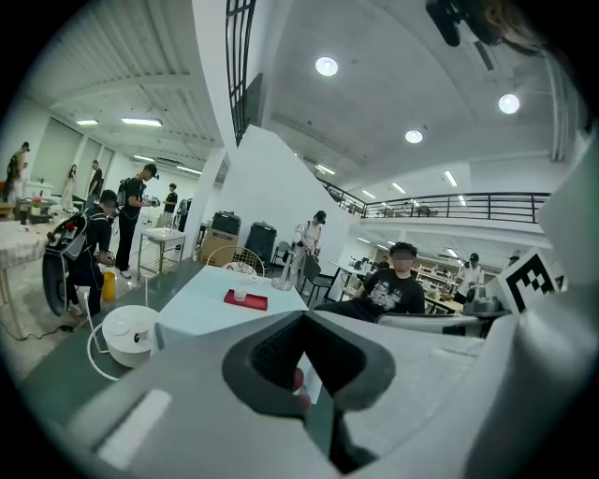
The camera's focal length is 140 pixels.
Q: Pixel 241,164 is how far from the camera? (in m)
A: 3.191 meters
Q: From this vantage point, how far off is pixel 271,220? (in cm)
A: 356.2 centimeters
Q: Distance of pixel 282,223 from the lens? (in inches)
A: 144.0 inches
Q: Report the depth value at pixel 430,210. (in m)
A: 3.882 meters
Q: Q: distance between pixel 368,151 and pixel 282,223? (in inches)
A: 190.4 inches
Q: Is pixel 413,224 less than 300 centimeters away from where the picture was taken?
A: nope
